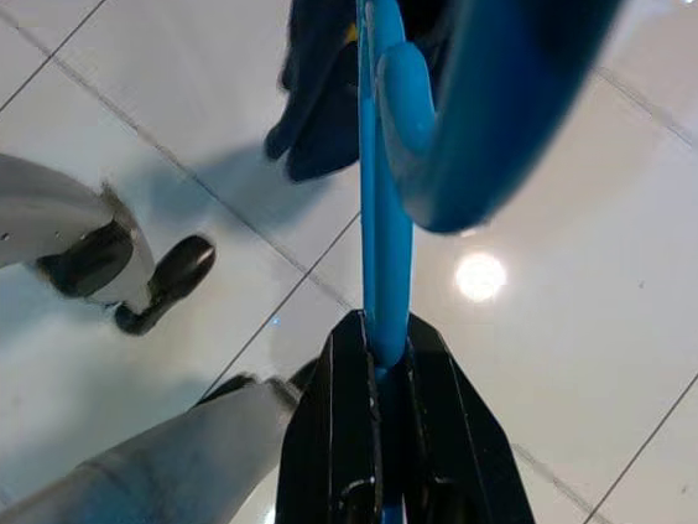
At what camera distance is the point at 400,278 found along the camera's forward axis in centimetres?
8.2

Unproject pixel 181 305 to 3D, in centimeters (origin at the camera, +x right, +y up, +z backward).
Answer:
(-26.0, -6.7, -76.9)

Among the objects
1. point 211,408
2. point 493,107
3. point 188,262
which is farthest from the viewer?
point 188,262

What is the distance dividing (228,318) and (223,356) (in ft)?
0.19

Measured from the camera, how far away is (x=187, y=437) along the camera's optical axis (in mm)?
275

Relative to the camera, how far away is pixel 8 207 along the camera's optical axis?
32.4cm

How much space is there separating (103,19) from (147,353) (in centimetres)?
54.8

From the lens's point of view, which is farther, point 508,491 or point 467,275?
point 467,275

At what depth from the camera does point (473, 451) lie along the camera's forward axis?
70mm

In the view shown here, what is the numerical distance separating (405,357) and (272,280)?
692mm

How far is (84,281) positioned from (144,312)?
0.974 ft

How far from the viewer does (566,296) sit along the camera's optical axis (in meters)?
0.78

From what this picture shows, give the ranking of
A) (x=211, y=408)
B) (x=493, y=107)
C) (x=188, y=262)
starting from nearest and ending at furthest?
(x=493, y=107) → (x=211, y=408) → (x=188, y=262)

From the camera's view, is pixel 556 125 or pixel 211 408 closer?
pixel 556 125

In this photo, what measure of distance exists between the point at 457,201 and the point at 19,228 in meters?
0.37

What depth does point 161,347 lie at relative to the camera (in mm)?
765

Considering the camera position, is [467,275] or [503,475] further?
[467,275]

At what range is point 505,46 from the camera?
63mm

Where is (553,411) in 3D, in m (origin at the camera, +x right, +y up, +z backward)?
(0.309, -0.226, -0.765)

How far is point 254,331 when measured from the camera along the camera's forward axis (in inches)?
29.95

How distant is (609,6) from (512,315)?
75.1cm

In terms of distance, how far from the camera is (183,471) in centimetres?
25.0

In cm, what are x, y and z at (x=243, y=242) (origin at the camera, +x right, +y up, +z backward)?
(-16.4, 3.1, -77.3)
